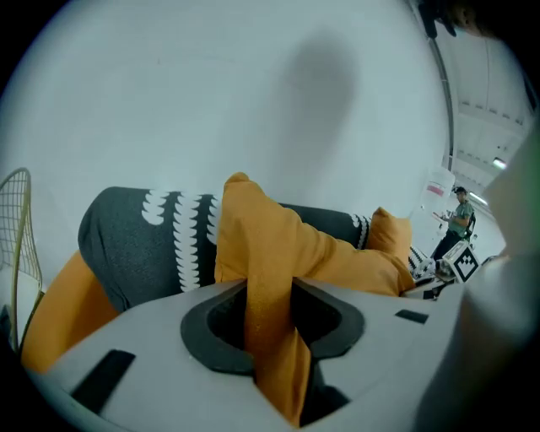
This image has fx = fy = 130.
Verify: pixel 384,212 has smaller depth from the camera than pixel 206,226. (yes/no) Answer: no
What's the difference between how far pixel 303,142 is and how far pixel 193,278 is from the camera? Answer: ~0.055 m
What's the depth to pixel 203,202? Answer: ~0.238 m
